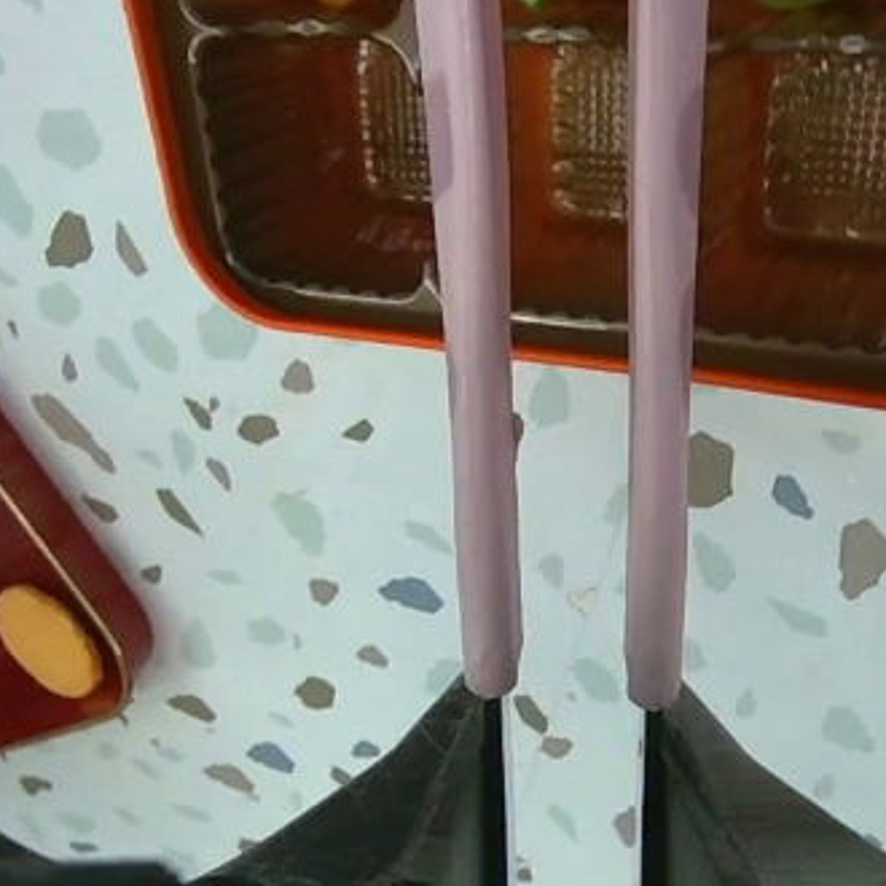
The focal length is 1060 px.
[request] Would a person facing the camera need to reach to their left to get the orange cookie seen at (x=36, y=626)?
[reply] no
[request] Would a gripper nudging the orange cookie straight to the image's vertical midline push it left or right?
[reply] right
